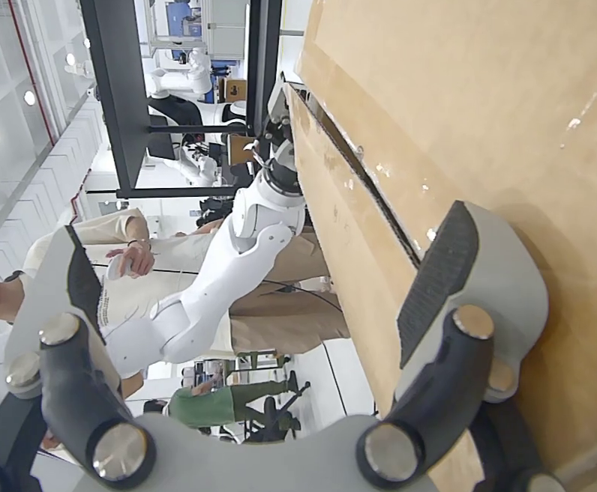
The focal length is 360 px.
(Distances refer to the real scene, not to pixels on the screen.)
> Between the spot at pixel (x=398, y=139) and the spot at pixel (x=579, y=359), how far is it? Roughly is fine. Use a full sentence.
In the real scene, the spot at pixel (x=579, y=359) and the spot at pixel (x=398, y=139) are separated by 96 mm, point to point.
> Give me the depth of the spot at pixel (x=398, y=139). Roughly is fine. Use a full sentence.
Looking through the camera, the spot at pixel (x=398, y=139) is about 148 mm away.
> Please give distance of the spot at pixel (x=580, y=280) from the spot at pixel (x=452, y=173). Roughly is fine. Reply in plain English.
Straight-line distance, the spot at pixel (x=580, y=280) to the spot at pixel (x=452, y=173): 50 mm.
